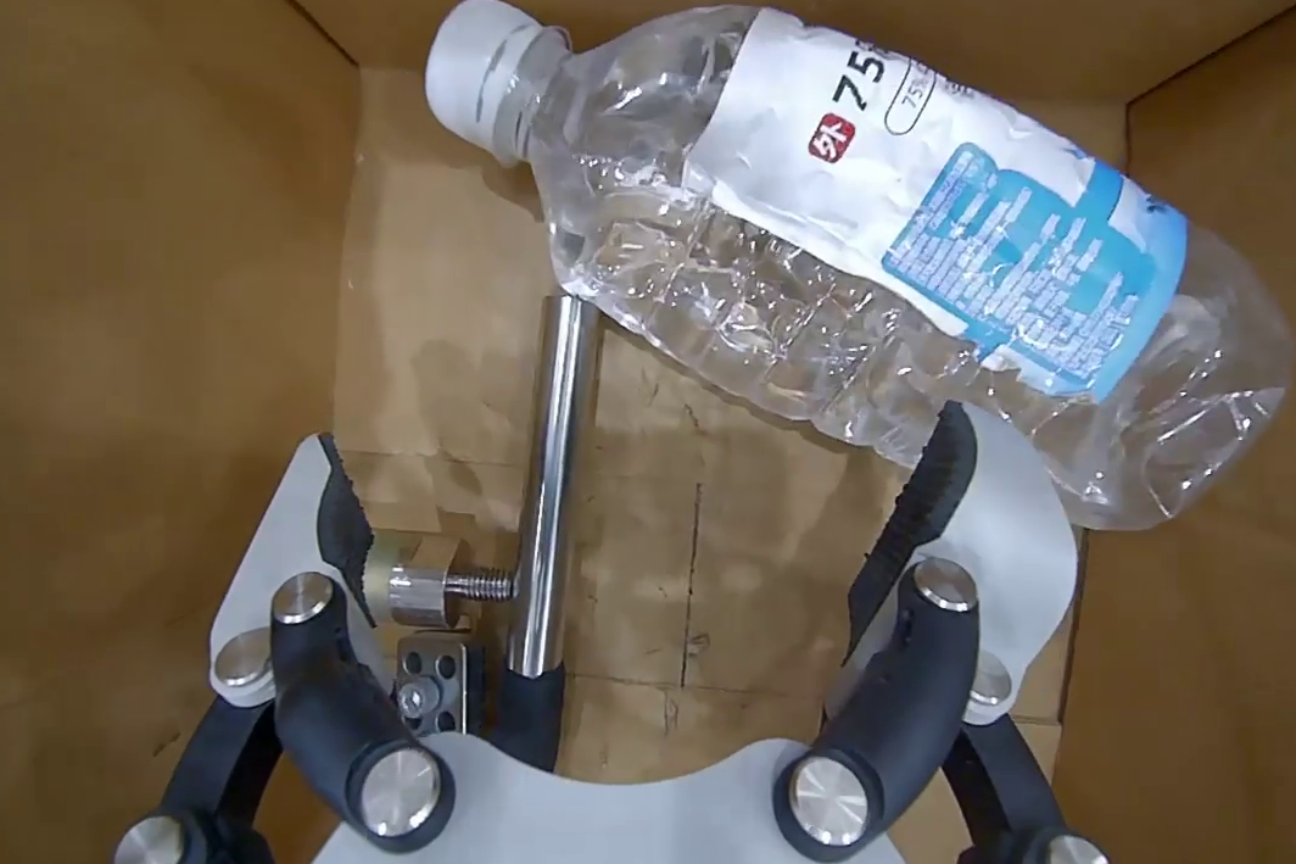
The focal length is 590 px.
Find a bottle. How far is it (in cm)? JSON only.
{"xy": [674, 261], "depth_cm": 13.2}
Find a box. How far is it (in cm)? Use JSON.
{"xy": [76, 139], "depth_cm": 10.2}
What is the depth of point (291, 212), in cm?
15.6
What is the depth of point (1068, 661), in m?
0.16
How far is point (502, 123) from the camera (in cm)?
13.6
